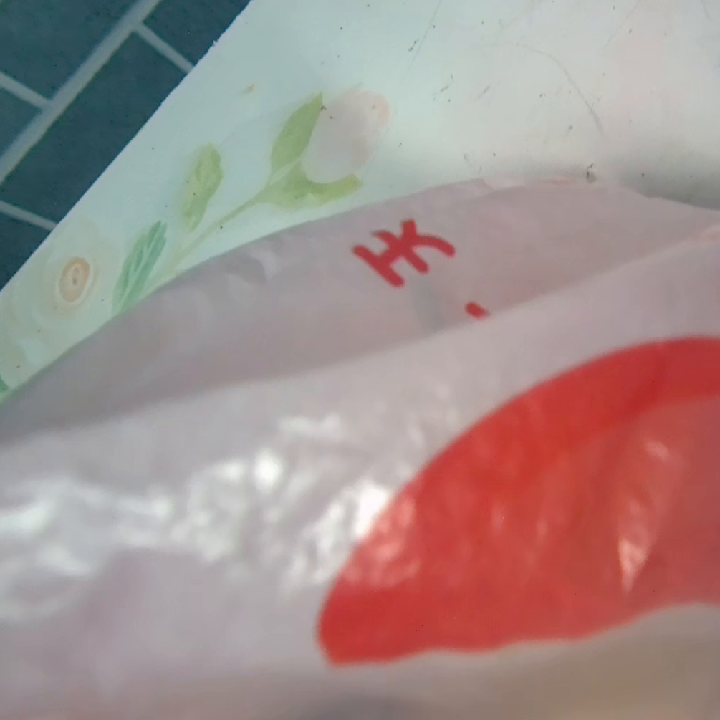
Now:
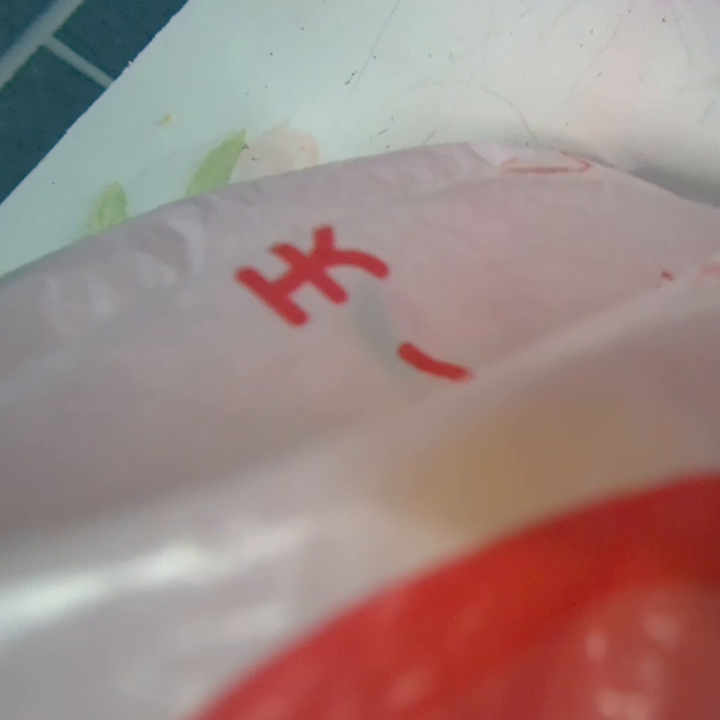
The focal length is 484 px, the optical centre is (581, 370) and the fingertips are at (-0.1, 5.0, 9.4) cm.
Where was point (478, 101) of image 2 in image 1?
[526, 59]
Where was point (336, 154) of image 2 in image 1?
[403, 110]
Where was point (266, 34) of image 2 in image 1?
[334, 12]
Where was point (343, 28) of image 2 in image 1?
[404, 3]
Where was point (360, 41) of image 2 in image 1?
[420, 14]
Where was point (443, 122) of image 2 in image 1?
[496, 79]
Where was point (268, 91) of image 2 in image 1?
[340, 60]
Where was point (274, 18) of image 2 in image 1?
out of view
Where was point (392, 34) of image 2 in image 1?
[448, 6]
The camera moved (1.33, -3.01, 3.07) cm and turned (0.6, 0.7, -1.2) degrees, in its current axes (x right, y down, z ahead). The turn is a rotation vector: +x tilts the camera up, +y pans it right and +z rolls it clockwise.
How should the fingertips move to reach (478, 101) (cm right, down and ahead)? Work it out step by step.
Same point in image 1: (526, 59)
Lens distortion: small
Corrected for the turn = (526, 59) rotated by (-0.6, -0.7, 1.2) degrees = (527, 65)
Parallax in x = 527 - 478 = 49 px
Pixels from centre = 527 - 581 = -54 px
Depth = (focal length × move right - pixels from centre × move ahead) / parallax = (484 × 1.33 - (-54) × 3.07) / 49 = (643.72 - (-165.78)) / 49 = 809.5 / 49 = 16.5 cm
Right of the camera ≈ -3.5 cm
Down from the camera ≈ -8.6 cm
From the fingertips = (right, down, depth) - fingertips = (-3.5, -8.6, 16.5) - (-0.1, 5.0, 9.4) = (-3.4, -13.6, 7.1) cm
Would closing now pinch that exact spot? no
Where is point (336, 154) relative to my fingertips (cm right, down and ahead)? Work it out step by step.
Same point in image 1: (403, 110)
Lens distortion: small
Corrected for the turn = (403, 110) rotated by (-0.6, -0.7, 1.2) degrees = (403, 112)
Parallax in x = 403 - 336 = 67 px
Pixels from centre = 403 - 581 = -178 px
Depth = (focal length × move right - pixels from centre × move ahead) / parallax = (484 × 1.33 - (-178) × 3.07) / 67 = (643.72 - (-546.46)) / 67 = 1190.18 / 67 = 17.8 cm
Right of the camera ≈ -9.0 cm
Down from the camera ≈ -7.5 cm
From the fingertips = (right, down, depth) - fingertips = (-9.0, -7.5, 17.8) - (-0.1, 5.0, 9.4) = (-8.9, -12.5, 8.4) cm
Would closing now pinch that exact spot? no
